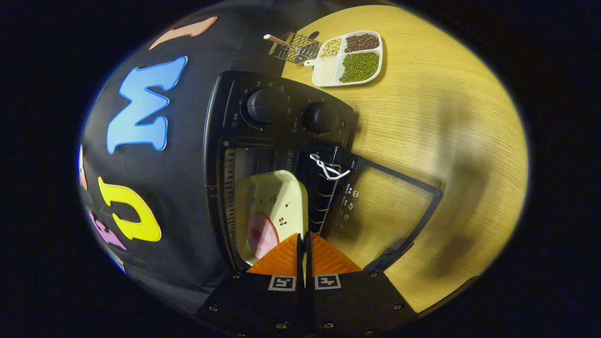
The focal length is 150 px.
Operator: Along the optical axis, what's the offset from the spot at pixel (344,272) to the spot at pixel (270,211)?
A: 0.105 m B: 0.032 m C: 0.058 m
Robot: A: 0.105 m
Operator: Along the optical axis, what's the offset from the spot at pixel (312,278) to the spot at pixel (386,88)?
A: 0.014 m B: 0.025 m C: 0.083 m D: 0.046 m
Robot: C: 0.083 m
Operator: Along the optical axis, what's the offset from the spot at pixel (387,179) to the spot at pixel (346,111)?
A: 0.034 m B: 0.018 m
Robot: A: 0.034 m
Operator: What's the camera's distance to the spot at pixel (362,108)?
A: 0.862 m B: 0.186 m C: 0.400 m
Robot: B: 0.186 m
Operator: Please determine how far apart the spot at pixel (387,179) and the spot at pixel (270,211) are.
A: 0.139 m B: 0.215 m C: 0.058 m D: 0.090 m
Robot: A: 0.139 m
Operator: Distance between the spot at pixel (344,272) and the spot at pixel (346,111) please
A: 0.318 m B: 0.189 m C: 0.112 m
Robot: B: 0.189 m
